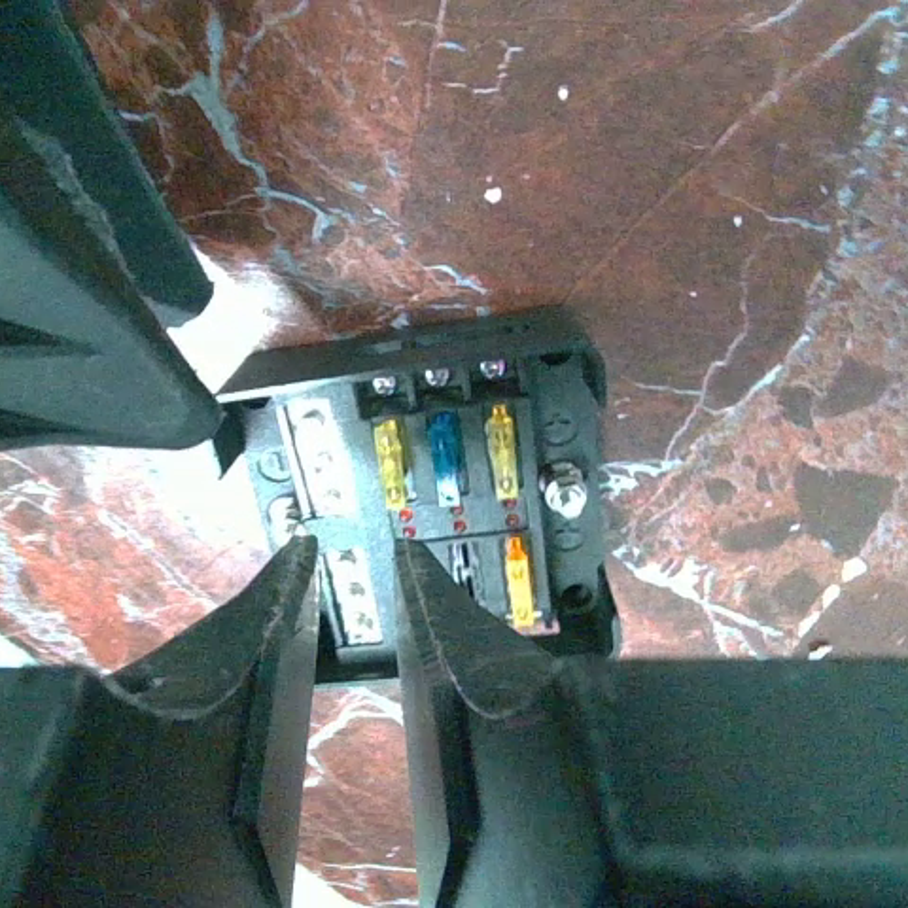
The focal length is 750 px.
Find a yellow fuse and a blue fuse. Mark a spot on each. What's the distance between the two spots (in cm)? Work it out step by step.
Yellow fuse: pixel (500, 426), depth ≈ 16.4 cm
Blue fuse: pixel (441, 426), depth ≈ 16.5 cm
Difference in the image plane ≈ 1.3 cm
Depth difference = 16.5 - 16.4 = 0.1 cm
Total distance = √(difference in the image plane² + depth difference²) = √(1.3² + 0.1²) = 1.3 cm
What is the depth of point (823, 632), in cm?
20.8
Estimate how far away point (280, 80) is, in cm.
16.2
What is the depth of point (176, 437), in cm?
14.1
